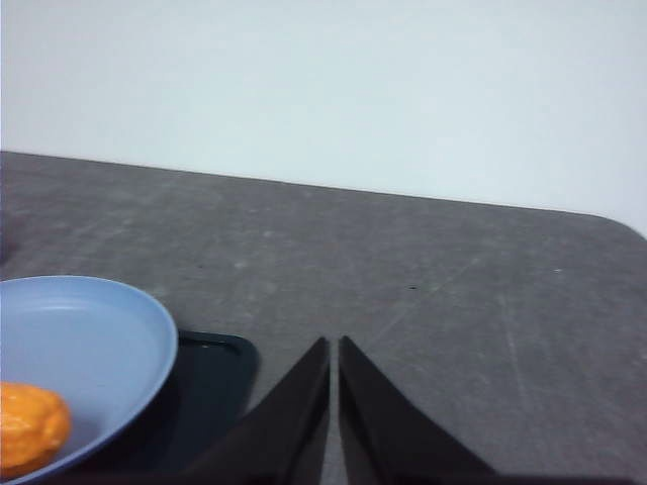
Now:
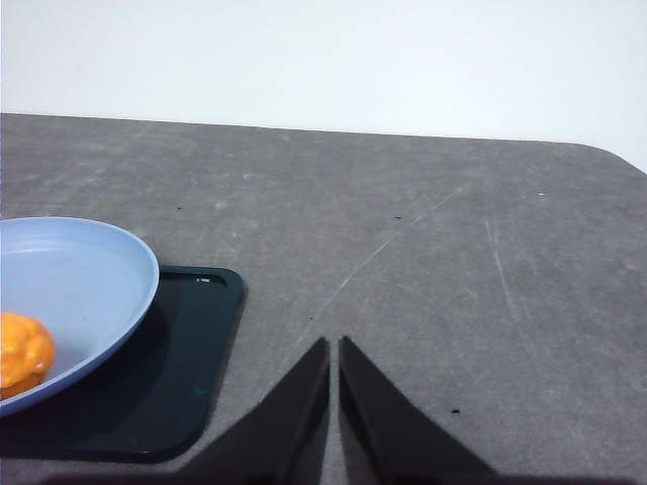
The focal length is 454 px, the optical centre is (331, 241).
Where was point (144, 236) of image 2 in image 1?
[164, 296]
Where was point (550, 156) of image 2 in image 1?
[568, 227]
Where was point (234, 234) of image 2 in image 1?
[251, 298]
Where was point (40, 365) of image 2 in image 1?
[56, 441]
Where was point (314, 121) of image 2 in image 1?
[336, 179]
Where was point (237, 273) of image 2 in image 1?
[251, 342]
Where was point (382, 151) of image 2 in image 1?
[400, 213]
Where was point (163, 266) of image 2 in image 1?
[181, 331]
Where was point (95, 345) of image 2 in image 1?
[111, 417]
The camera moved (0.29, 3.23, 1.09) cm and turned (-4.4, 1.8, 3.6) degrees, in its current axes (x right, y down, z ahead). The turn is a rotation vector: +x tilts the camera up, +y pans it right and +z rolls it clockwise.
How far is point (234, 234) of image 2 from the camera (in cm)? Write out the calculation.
In image 1: (251, 298)
Lens distortion: small
Corrected for the turn = (251, 298) rotated by (4.4, -1.8, -3.6) degrees = (239, 268)
Parallax in y = 268 - 234 = 34 px
Pixels from centre = 268 - 241 = 27 px
Depth = (focal length * move down - pixels from centre * move ahead) / parallax = (454 * 3.23 - 27 * 1.09) / 34 = (1466.42 - 29.43) / 34 = 1436.99 / 34 = 42.3 cm
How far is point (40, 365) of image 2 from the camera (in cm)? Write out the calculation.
In image 1: (56, 441)
Lens distortion: small
Corrected for the turn = (56, 441) rotated by (4.4, -1.8, -3.6) degrees = (57, 421)
Parallax in y = 421 - 365 = 56 px
Pixels from centre = 421 - 241 = 180 px
Depth = (focal length * move down - pixels from centre * move ahead) / parallax = (454 * 3.23 - 180 * 1.09) / 56 = (1466.42 - 196.2) / 56 = 1270.22 / 56 = 22.7 cm
